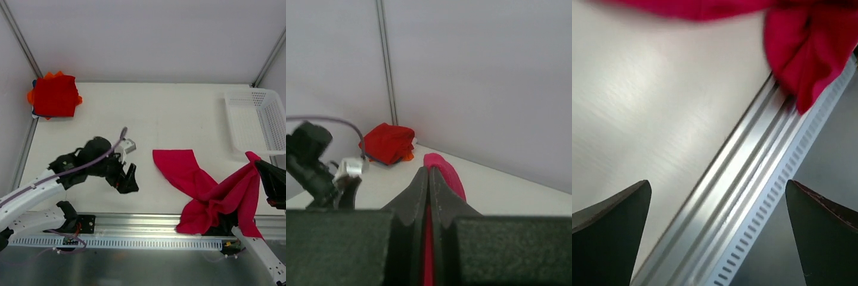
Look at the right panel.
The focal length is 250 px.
The side of the gripper that the slotted aluminium rail seen at 753,192 is on is the right.
